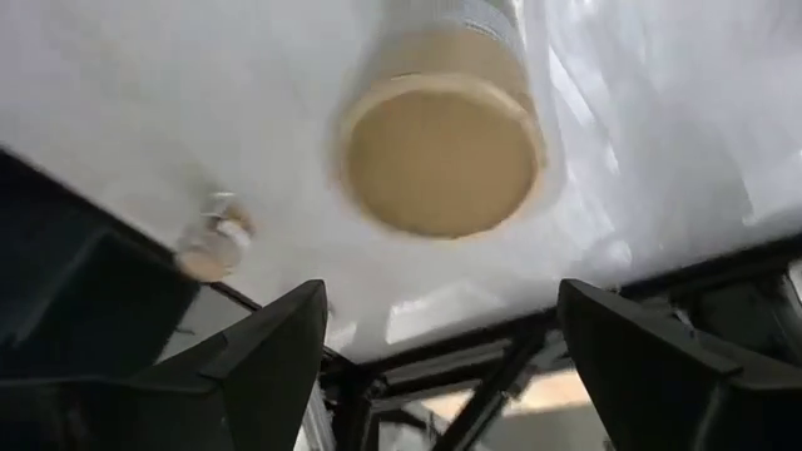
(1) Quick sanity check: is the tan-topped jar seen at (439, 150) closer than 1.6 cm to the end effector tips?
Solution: No.
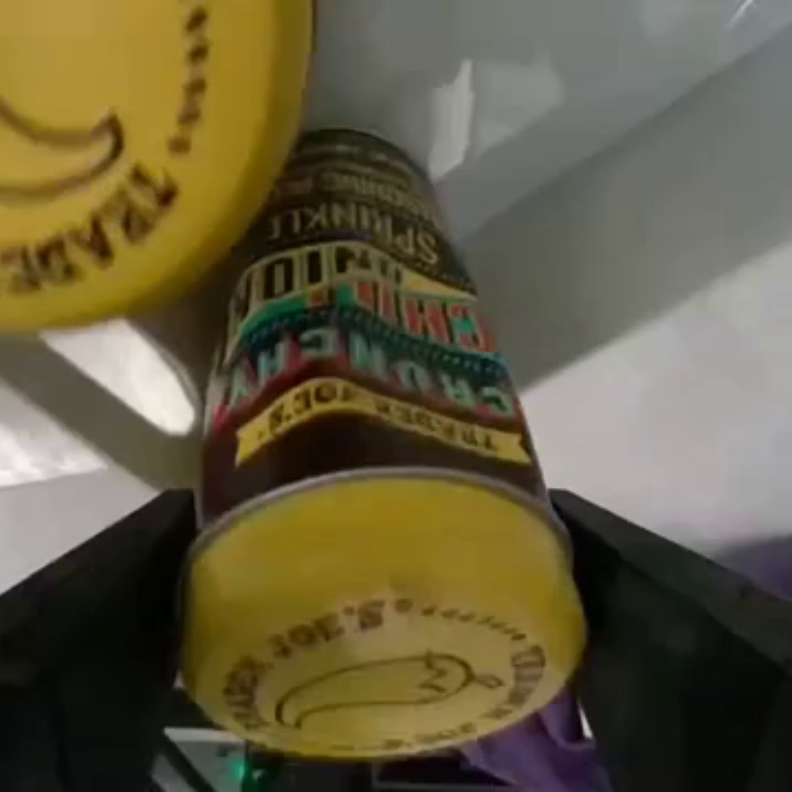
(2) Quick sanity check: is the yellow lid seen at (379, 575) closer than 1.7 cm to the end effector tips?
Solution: No.
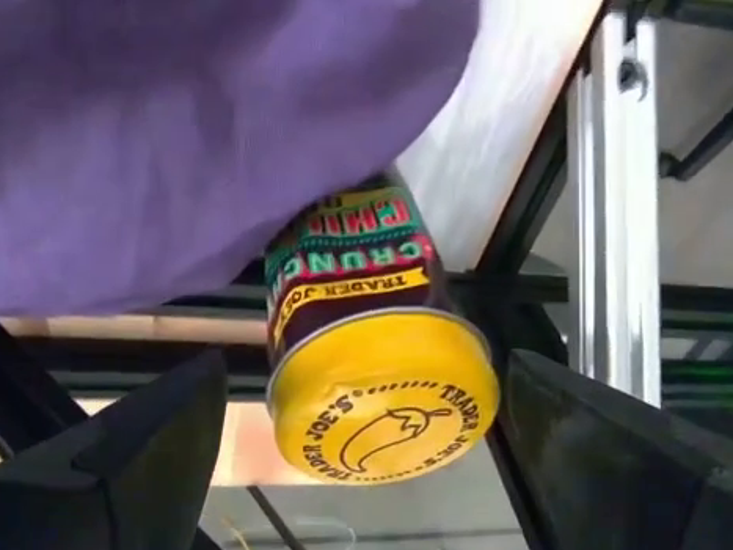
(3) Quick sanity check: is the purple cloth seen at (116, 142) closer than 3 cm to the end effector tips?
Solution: No.
